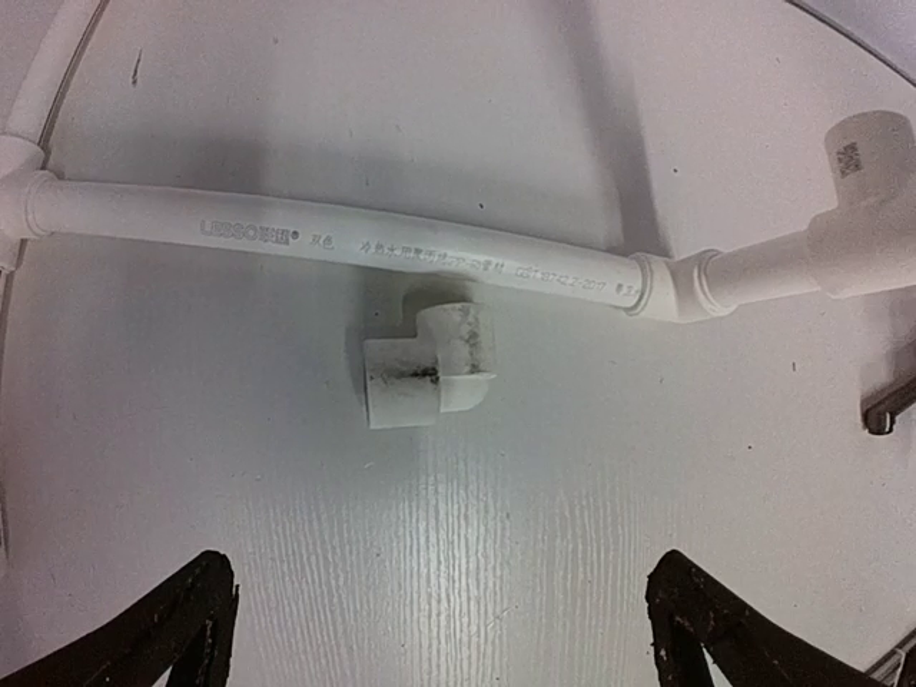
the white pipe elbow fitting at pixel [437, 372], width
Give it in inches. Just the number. 2.1
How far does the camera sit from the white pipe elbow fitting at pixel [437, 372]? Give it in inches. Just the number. 7.5
